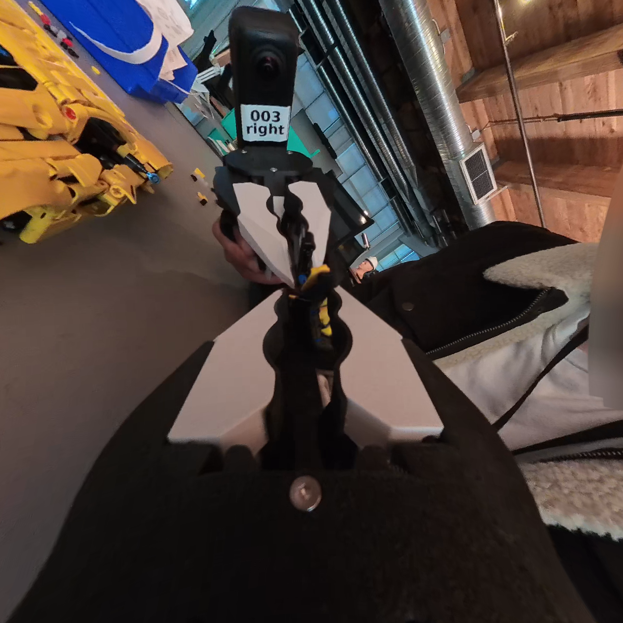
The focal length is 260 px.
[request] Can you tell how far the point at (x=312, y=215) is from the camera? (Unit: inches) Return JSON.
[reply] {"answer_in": 7.0}
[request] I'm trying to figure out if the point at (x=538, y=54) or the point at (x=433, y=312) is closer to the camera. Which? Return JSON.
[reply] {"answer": "point at (x=433, y=312)"}
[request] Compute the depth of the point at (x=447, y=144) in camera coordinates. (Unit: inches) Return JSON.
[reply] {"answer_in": 133.1}
